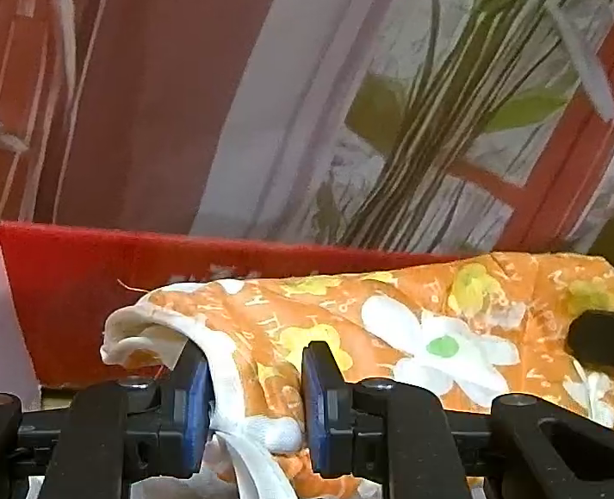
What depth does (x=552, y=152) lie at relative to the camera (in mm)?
521

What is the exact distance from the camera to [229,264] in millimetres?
322

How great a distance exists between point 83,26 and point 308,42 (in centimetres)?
14.7

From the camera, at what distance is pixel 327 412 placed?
10.3cm

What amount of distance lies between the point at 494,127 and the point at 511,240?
4.61 inches

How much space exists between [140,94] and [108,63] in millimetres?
31

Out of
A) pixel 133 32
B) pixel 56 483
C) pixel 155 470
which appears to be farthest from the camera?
pixel 133 32

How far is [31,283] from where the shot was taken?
11.41 inches

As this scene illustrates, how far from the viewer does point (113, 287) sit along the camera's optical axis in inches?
12.09

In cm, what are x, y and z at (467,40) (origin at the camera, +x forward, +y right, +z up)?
(44.0, 11.8, 14.9)

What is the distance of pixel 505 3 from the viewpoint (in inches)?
16.70

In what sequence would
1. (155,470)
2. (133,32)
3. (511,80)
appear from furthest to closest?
(511,80), (133,32), (155,470)

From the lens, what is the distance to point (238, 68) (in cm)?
40.8

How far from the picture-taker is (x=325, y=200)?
20.18 inches

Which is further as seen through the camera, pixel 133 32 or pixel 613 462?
pixel 133 32

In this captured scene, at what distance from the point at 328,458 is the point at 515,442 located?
3.1 cm

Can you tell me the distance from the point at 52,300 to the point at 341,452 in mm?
239

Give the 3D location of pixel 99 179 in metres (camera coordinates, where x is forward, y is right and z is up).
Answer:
(0.429, -0.143, 0.047)

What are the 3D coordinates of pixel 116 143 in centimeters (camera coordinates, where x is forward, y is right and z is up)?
(41.5, -12.7, 7.0)

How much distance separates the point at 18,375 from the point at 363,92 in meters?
0.304

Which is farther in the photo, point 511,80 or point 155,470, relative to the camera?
point 511,80

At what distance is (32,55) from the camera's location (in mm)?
355
